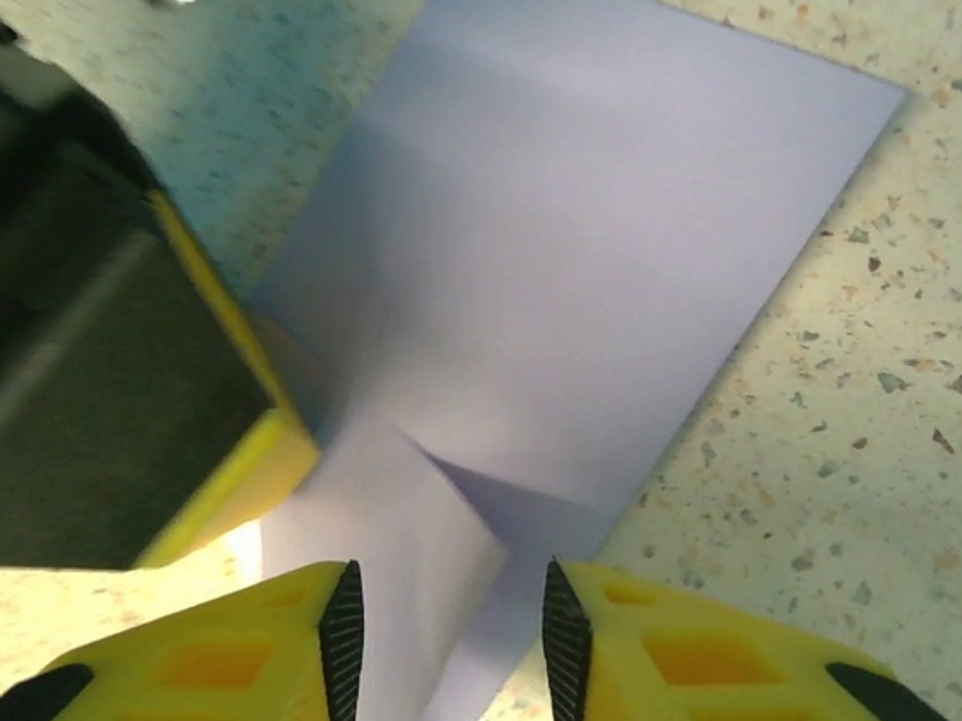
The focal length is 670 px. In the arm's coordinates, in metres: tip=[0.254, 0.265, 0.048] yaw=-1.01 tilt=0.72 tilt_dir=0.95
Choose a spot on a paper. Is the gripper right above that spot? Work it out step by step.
Paper: pixel (578, 219)
Spot straight below the gripper: (518, 561)
Gap right in the picture ≈ 0.015 m
Gap up in the picture ≈ 0.067 m
Picture right, in the arm's axes = (cos(yaw), sin(yaw)) = (cos(-1.01), sin(-1.01)) = (0.532, -0.847)
Picture up, in the arm's axes = (-sin(yaw), cos(yaw)) = (0.847, 0.532)
Move = gap right × picture right + gap up × picture up = 0.015 × (0.532, -0.847) + 0.067 × (0.847, 0.532) = (0.065, 0.023) m
Goal = tip + move = (0.254, 0.265) + (0.065, 0.023) = (0.319, 0.288) m
Length of the move = √(0.065² + 0.023²) = 0.069 m
Lined up (within 0.02 m)? 0.069 ≥ 0.02, so no
